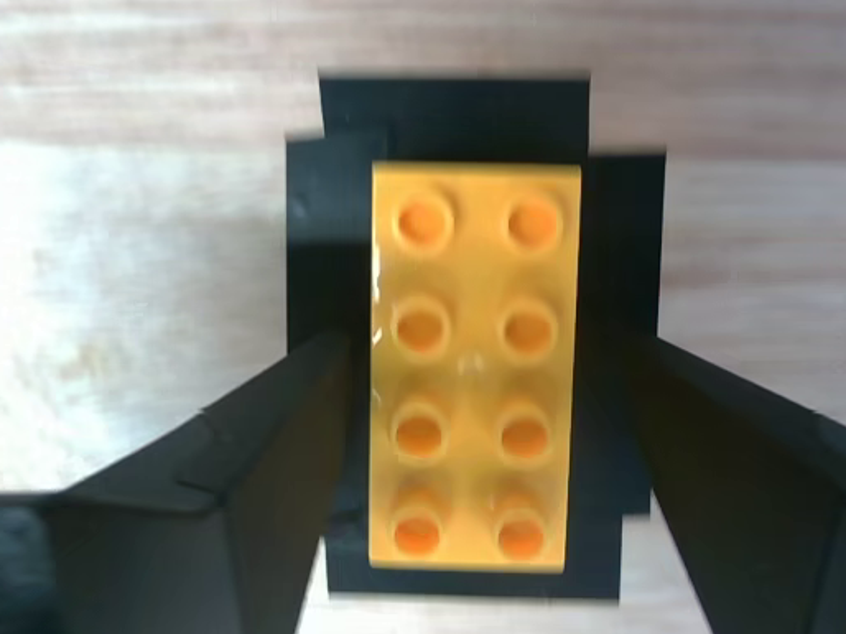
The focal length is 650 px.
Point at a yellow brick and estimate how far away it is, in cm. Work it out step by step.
Location: (474, 242)
Edge pixels: (467, 568), (477, 164)
Size in pixels = sqrt((477 - 467)^2 + (568 - 164)^2) = 404 px
Real size ≈ 6.4 cm
Distance from the camera = focal length * real size / size in pixels = 650 * 6.4 / 404 = 10.3 cm
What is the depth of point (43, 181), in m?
0.129
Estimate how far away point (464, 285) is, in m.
0.101
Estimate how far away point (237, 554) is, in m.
0.060
